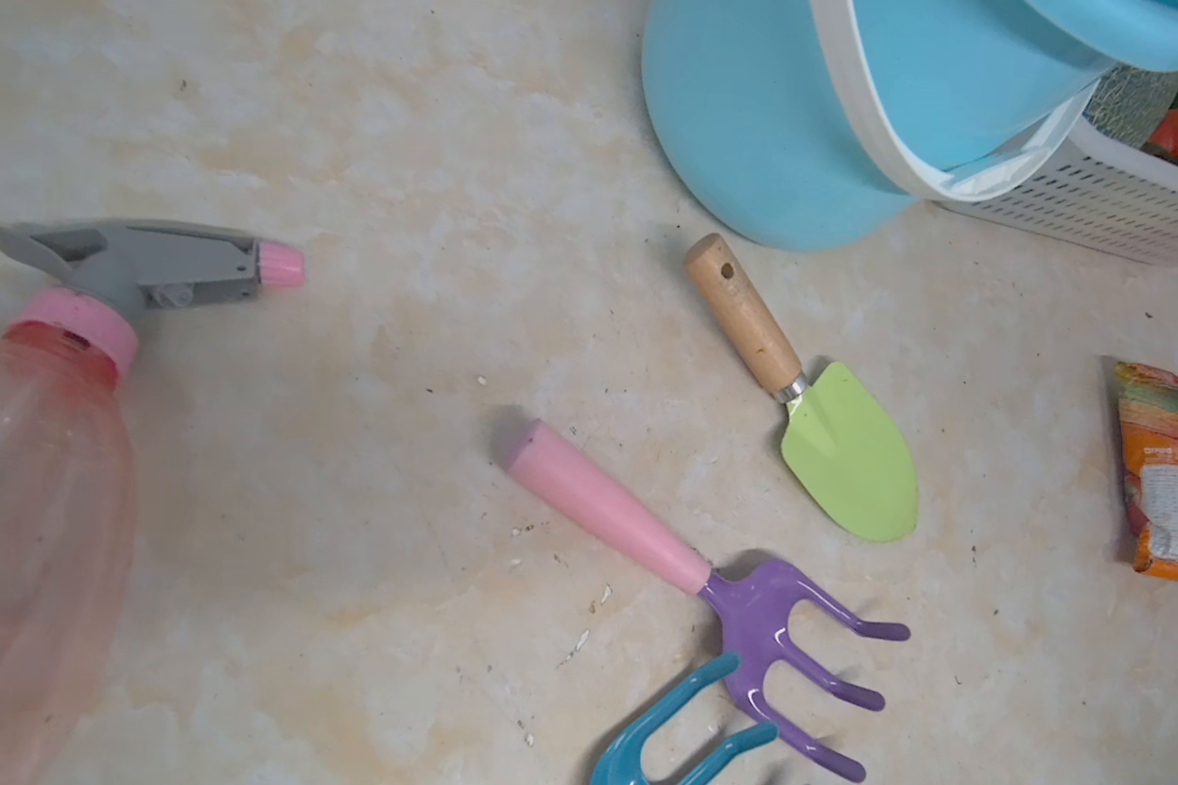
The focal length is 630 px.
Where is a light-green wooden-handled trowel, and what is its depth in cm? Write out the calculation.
Pixel: (847, 456)
Edges: (689, 251), (909, 532)
Size in the image = sqrt((909 - 689)^2 + (532 - 251)^2) = 357 px
Actual size ≈ 19.0 cm
Depth = focal length * actual size / size in the image = 630 * 19.0 / 357 = 33.5 cm
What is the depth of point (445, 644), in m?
0.248
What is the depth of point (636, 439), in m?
0.300
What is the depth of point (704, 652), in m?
0.294
